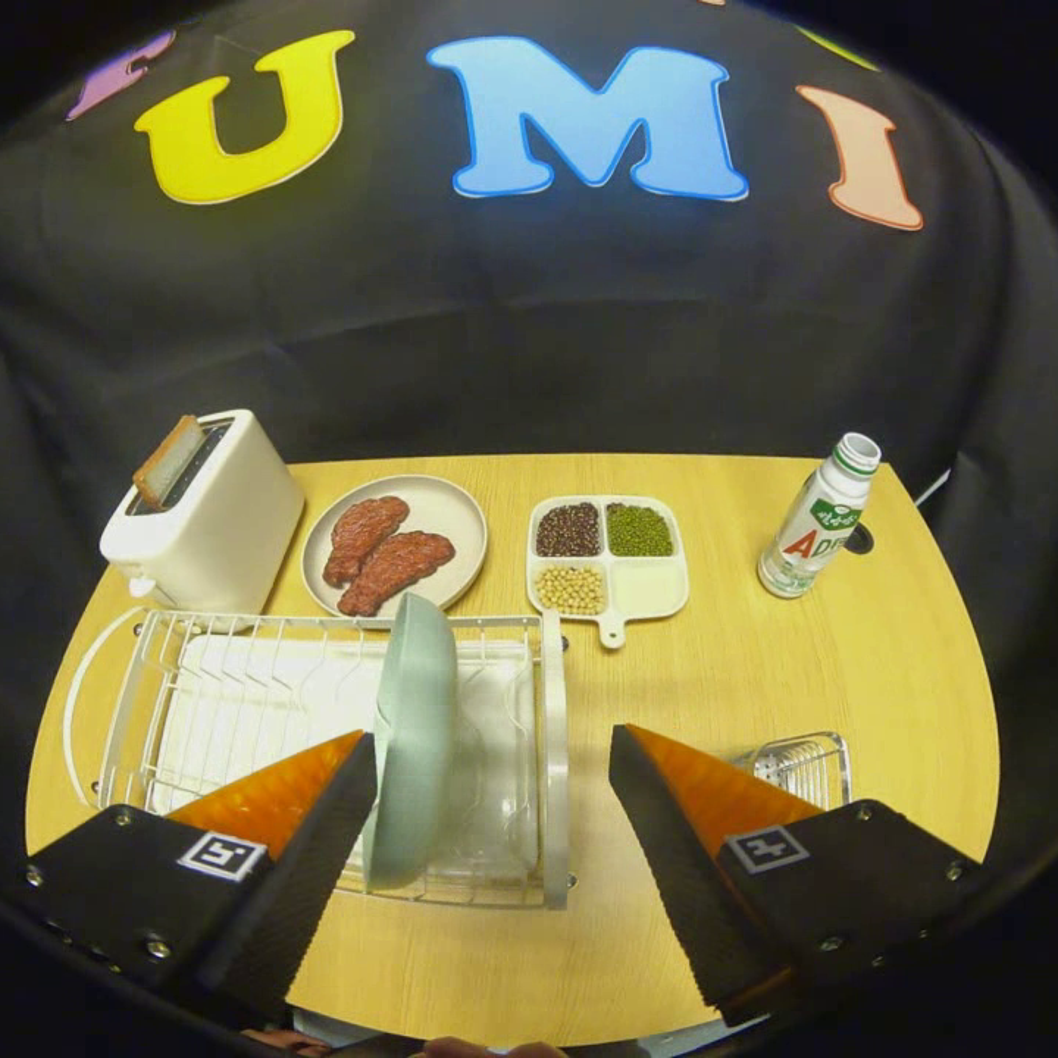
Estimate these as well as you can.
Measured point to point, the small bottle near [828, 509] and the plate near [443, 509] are thirty-nine centimetres apart.
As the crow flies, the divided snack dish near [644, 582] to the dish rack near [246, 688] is thirty-nine centimetres.
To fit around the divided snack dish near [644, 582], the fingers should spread sixteen centimetres.
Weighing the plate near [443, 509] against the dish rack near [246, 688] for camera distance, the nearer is the dish rack.
